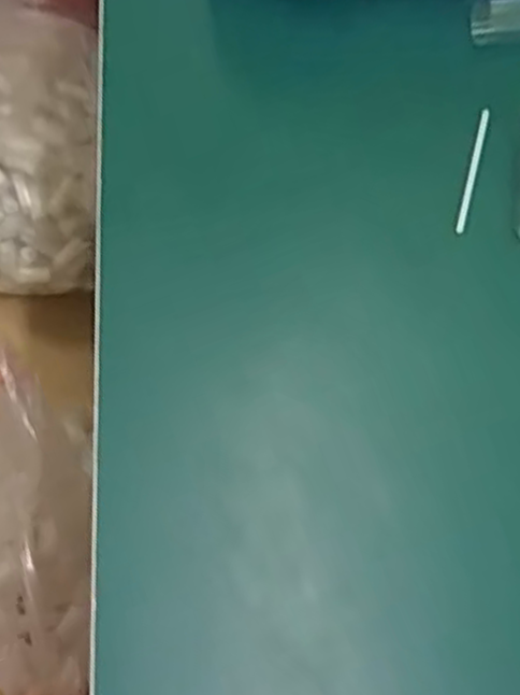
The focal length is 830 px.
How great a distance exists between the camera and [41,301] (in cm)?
114.9

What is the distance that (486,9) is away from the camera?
1.268 ft

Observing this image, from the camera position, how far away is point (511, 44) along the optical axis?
39.0 centimetres

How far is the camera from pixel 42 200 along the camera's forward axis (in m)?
0.99

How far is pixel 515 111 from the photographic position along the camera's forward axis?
1.201 feet

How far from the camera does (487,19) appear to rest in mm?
388

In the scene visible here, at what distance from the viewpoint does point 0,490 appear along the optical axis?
2.672 ft

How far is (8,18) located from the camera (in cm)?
84.8

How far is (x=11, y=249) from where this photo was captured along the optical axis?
102.0 cm
